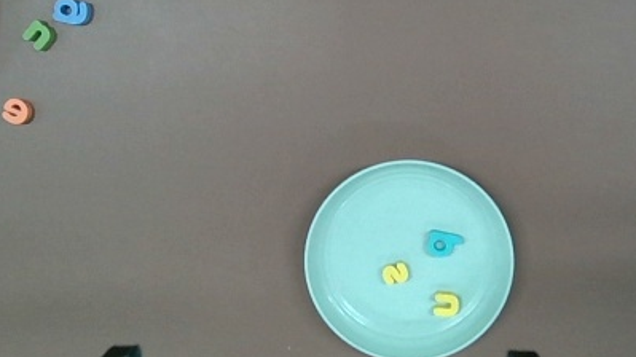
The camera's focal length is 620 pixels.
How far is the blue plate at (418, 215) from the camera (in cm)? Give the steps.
Physical size: about 19.8 cm
Edge pixels: (305, 262), (512, 262)
Size in the image = 512 - 305 = 207 px
Depth = focal length * physical size / size in the image = 620 * 19.8 / 207 = 59.3 cm
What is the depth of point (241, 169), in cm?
61.1
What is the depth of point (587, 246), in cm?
59.8
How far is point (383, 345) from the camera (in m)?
0.605
